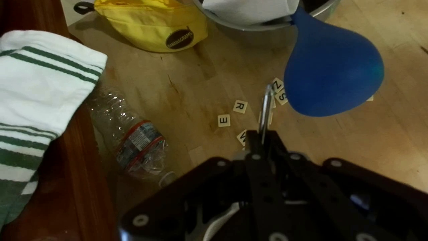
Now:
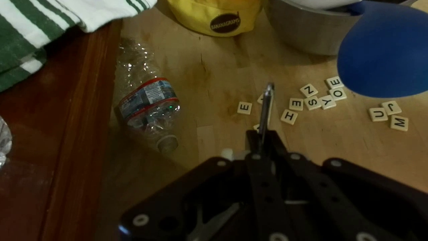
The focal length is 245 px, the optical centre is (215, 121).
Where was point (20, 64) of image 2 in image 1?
[21, 193]
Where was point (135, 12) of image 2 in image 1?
[93, 85]
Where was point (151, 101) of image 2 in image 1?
[140, 148]
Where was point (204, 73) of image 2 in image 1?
[178, 95]
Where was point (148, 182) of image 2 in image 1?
hidden
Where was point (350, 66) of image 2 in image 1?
[297, 96]
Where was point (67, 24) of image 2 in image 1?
[42, 151]
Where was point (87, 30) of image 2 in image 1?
[59, 134]
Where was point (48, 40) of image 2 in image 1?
[34, 171]
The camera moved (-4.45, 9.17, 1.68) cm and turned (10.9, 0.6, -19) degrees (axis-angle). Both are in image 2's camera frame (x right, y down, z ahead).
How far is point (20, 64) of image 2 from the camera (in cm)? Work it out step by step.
Same point in image 1: (21, 193)
Lens distortion: small
With the camera's turn undone = (21, 193) rotated by (-10.9, -0.6, 19) degrees = (-15, 173)
Shift in y = 173 - 64 = 109 px
Pixels from centre = 173 - 121 = 52 px
Depth = (focal length · move down - pixels from centre · move ahead) / shift = (245 · 9.17 - 52 · 1.68) / 109 = (2246.65 - 87.36) / 109 = 2159.29 / 109 = 19.8 cm
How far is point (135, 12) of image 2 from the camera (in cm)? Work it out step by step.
Same point in image 1: (93, 85)
Lens distortion: small
With the camera's turn undone = (93, 85) rotated by (-10.9, -0.6, 19) degrees = (103, 94)
Shift in y = 94 - 12 = 82 px
Pixels from centre = 94 - 121 = -27 px
Depth = (focal length · move down - pixels from centre · move ahead) / shift = (245 · 9.17 - (-27) · 1.68) / 82 = (2246.65 - (-45.36)) / 82 = 2292.01 / 82 = 28.0 cm
